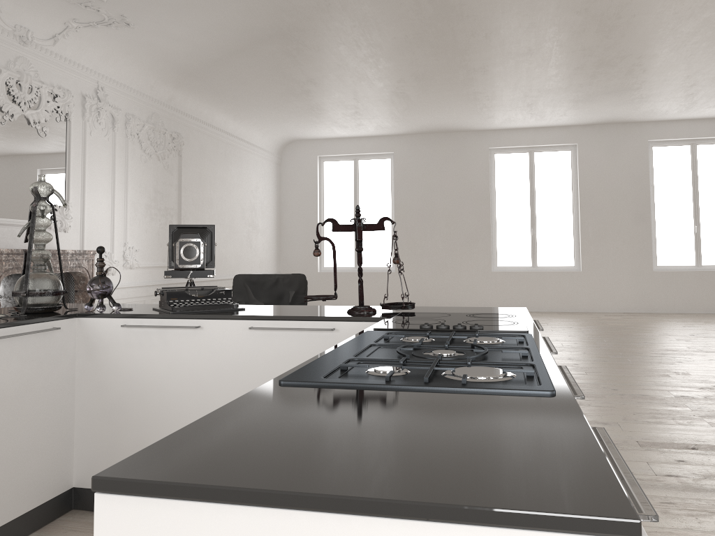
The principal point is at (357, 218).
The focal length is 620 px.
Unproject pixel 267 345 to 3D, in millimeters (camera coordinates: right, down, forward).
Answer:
(-383, 543, 2636)

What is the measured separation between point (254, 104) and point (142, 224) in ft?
10.5

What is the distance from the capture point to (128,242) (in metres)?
8.21

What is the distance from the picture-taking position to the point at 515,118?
39.6 feet

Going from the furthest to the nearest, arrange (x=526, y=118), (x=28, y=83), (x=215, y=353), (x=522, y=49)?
(x=526, y=118), (x=522, y=49), (x=28, y=83), (x=215, y=353)

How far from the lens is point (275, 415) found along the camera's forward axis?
0.96 metres

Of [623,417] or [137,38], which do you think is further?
[137,38]

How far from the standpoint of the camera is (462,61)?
8469 mm

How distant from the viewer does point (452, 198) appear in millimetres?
13219

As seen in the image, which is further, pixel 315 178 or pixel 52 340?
pixel 315 178

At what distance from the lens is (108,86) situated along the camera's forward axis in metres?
7.90

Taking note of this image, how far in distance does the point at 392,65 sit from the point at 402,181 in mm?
5026

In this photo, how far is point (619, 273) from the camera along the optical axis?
12.4 meters

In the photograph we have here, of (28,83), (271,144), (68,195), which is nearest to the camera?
(28,83)

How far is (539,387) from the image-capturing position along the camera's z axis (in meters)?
1.12

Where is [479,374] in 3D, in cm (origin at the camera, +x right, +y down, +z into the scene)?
(24, 31, 124)

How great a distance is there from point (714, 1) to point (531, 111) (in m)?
4.94

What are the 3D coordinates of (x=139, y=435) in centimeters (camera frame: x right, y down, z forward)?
(-97, 97, 275)

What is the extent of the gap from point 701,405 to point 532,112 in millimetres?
7732

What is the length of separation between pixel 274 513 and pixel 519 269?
12804mm

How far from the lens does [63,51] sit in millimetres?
7071

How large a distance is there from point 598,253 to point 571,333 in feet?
13.3

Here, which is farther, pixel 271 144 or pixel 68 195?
pixel 271 144
